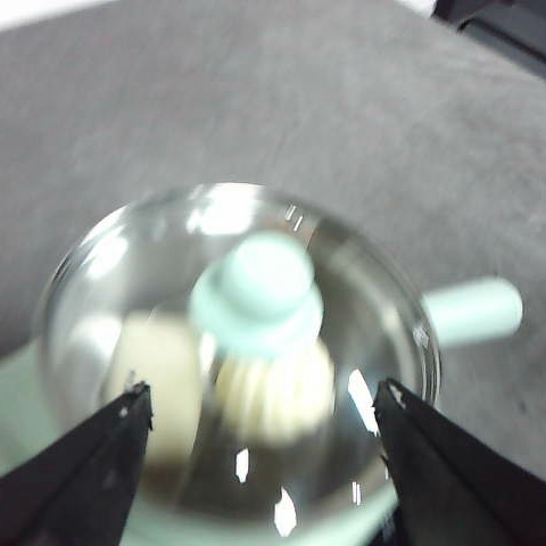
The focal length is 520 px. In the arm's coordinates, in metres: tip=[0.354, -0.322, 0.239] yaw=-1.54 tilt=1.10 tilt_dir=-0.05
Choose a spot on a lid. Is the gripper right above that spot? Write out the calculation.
Lid: pixel (263, 321)
Spot straight below the gripper: (235, 507)
Error right in the image ≈ 0.003 m
Error up in the image ≈ 0.047 m
Image right, in the arm's axes = (cos(yaw), sin(yaw)) = (cos(-1.54), sin(-1.54)) = (0.031, -1.000)
Image up, in the arm's axes = (-sin(yaw), cos(yaw)) = (1.000, 0.031)
Move = error right × image right + error up × image up = 0.003 × (0.031, -1.000) + 0.047 × (1.000, 0.031) = (0.047, -0.002) m
New position = tip + move = (0.354, -0.322) + (0.047, -0.002) = (0.401, -0.324) m
Distance to move = √(0.047² + (-0.002)²) = 0.047 m
Lined up (within 0.02 m)? 0.047 ≥ 0.02, so no
